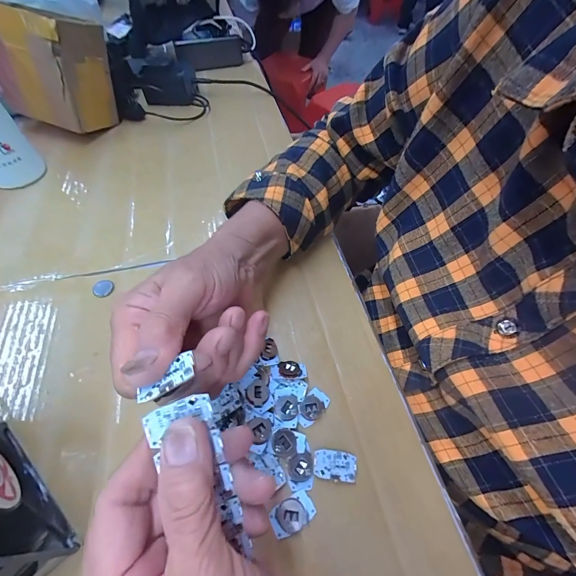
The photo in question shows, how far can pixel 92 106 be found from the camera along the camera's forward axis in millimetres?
426

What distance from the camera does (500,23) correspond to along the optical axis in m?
0.18

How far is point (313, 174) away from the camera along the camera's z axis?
0.30 meters

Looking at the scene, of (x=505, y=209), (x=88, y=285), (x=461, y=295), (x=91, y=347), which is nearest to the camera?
(x=505, y=209)

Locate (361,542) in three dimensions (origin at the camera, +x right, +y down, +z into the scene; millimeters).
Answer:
(58, 199, 232)

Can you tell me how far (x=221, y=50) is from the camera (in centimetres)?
58.8

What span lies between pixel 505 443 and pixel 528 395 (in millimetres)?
35

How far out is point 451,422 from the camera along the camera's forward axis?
0.25m

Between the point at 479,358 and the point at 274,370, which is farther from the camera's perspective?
the point at 274,370

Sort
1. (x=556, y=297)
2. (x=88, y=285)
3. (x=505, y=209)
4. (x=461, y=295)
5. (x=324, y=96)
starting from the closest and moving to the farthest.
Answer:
(x=556, y=297), (x=505, y=209), (x=461, y=295), (x=88, y=285), (x=324, y=96)

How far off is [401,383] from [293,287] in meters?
0.14

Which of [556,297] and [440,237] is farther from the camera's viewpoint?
[440,237]

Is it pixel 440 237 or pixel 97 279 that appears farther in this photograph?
pixel 97 279

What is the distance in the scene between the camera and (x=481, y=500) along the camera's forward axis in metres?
0.21

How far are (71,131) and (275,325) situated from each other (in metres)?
0.42

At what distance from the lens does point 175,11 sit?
2.035 feet

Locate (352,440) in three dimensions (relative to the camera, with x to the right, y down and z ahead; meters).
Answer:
(0.062, 0.147, 0.285)

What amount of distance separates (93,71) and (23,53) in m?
0.07

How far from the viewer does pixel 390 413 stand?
296 mm

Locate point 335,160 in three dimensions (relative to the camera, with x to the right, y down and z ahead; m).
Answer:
(0.050, -0.133, 0.308)

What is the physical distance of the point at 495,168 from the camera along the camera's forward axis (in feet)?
0.66

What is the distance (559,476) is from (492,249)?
0.14 meters

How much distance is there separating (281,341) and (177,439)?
0.478 feet
